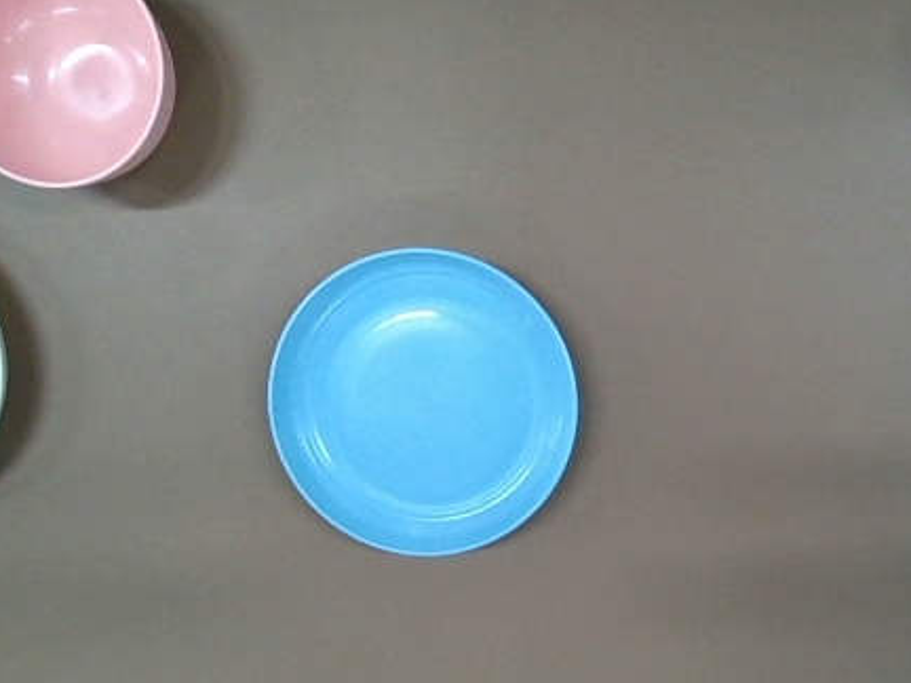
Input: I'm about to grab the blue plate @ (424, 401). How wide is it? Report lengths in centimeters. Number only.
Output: 20.3
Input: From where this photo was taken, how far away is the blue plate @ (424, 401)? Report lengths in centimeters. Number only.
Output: 53.8
